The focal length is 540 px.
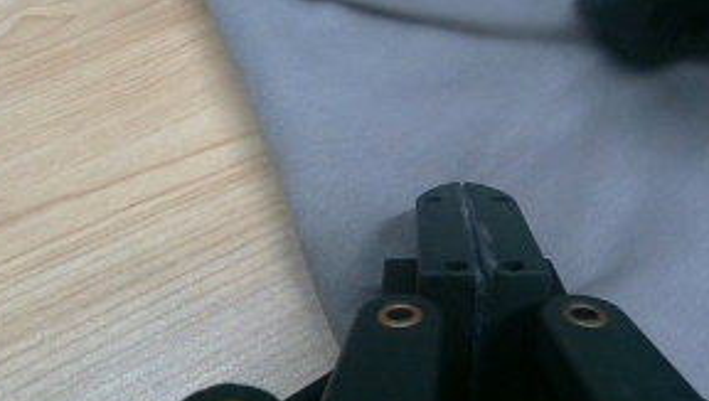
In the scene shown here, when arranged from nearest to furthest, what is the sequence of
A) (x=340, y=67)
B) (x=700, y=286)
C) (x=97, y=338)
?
(x=700, y=286), (x=97, y=338), (x=340, y=67)

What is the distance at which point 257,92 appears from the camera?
0.128 meters

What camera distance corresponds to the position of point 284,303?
0.110 meters

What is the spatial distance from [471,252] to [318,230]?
0.105 ft

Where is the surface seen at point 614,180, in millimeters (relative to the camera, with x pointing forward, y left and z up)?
(105, -53, 4)

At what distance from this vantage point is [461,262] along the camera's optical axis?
7.7cm

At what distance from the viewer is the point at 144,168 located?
0.433 ft

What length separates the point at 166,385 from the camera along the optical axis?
104mm

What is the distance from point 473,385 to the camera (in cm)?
7.8

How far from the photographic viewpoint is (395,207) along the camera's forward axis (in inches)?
4.02

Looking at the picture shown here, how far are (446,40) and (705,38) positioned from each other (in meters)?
0.061

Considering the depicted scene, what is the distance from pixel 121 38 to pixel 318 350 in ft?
0.352

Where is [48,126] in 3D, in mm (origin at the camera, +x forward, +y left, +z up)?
(141, 76, 18)

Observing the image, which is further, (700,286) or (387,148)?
(387,148)

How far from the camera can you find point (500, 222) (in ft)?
0.282

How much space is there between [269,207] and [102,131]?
52 mm

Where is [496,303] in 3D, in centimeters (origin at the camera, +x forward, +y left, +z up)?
(7.4, -2.0, -1.5)

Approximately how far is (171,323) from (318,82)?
62 mm

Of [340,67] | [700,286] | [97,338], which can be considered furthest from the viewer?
[340,67]

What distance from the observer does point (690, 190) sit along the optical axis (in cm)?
10.2

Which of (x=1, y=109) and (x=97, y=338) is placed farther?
(x=1, y=109)

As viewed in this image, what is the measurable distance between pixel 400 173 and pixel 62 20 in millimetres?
116

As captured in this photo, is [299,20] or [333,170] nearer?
[333,170]
